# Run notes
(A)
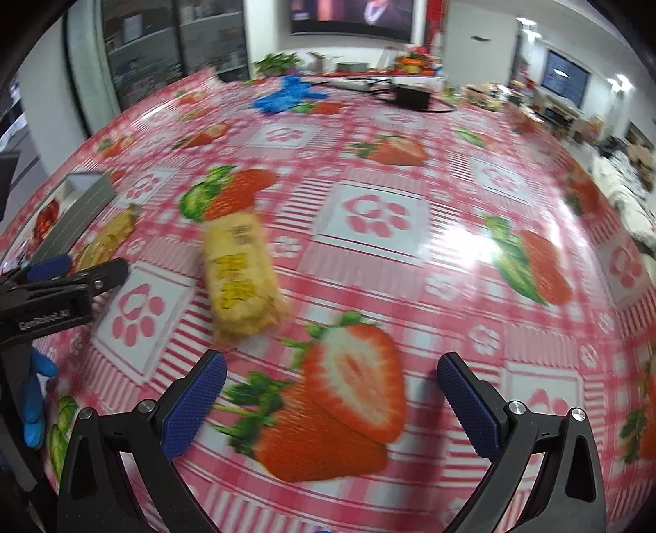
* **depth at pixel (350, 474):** 8.3 cm
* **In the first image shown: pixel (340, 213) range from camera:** 17.1 cm
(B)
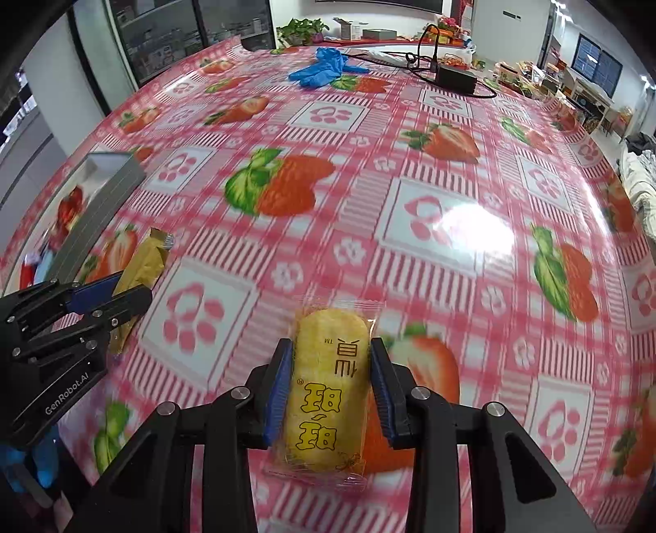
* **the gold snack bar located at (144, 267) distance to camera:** 14.0 cm
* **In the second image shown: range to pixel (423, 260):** 14.7 cm
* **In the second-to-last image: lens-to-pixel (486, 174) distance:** 21.8 cm
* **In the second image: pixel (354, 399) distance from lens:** 9.8 cm
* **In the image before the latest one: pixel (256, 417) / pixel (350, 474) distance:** 4.8 cm
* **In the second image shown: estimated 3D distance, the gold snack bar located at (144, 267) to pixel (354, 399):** 15.6 cm
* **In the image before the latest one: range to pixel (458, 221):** 17.0 cm
